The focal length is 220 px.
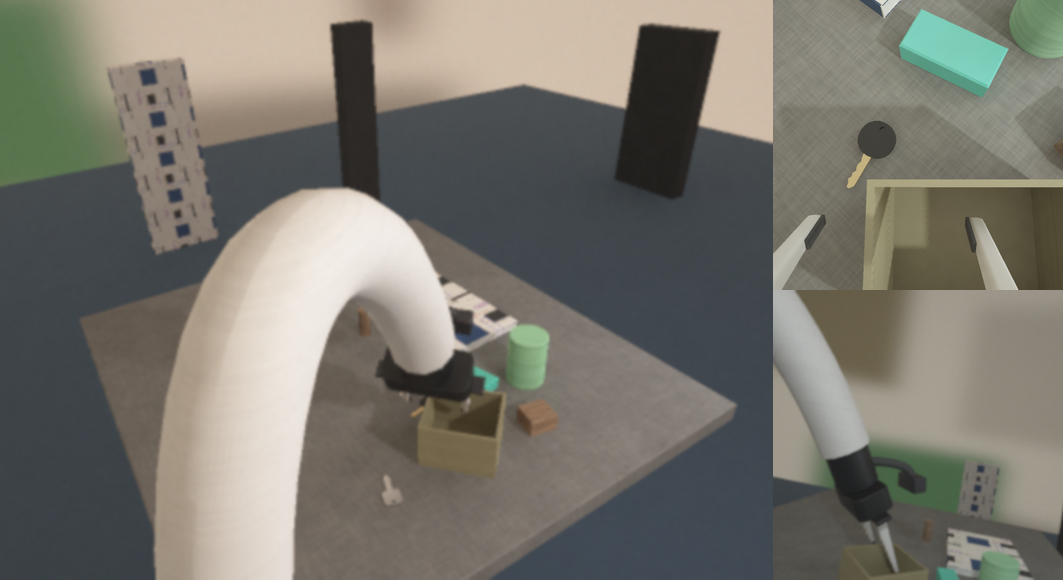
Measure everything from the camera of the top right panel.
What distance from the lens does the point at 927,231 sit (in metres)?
0.14

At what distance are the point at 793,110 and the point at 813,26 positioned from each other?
0.07 m

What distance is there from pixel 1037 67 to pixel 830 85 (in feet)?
0.51

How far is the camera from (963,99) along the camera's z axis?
16.2 centimetres

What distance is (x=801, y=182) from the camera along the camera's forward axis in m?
0.16

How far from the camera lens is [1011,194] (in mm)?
146

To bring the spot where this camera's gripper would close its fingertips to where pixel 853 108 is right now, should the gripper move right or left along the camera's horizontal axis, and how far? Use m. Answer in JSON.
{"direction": "left", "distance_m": 0.037}

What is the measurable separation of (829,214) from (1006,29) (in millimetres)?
188

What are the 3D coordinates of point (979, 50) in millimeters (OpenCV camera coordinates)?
(41, -62, 147)

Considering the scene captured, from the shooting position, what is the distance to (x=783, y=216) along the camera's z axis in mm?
152

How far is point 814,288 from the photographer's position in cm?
14.4

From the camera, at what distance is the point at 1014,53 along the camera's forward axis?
0.545 feet

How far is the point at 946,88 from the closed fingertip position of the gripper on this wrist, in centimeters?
10.0

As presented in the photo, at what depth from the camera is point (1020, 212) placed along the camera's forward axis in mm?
144

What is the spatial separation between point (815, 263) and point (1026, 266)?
0.444ft

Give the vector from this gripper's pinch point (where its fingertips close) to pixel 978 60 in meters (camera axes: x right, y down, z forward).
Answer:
(0.051, -0.092, 0.038)

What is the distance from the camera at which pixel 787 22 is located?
17.7cm

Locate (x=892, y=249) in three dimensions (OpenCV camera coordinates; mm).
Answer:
(-16, 64, 137)

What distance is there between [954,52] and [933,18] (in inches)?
1.14

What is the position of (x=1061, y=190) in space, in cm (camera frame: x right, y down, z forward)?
(7.3, 2.3, 11.3)
